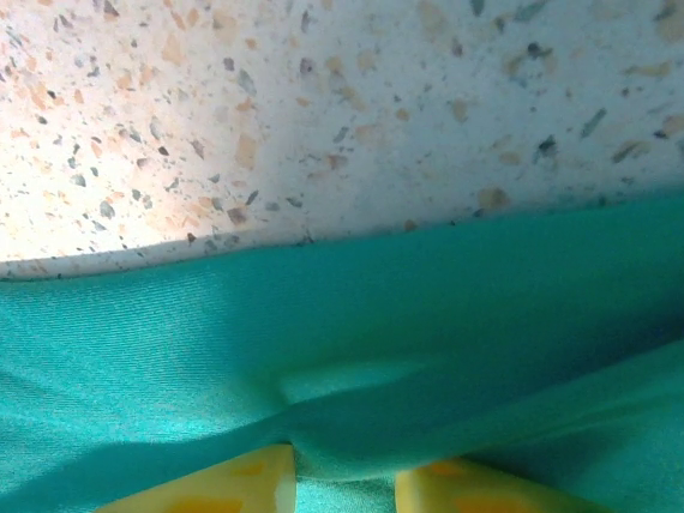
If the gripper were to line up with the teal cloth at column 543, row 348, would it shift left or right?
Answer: Right
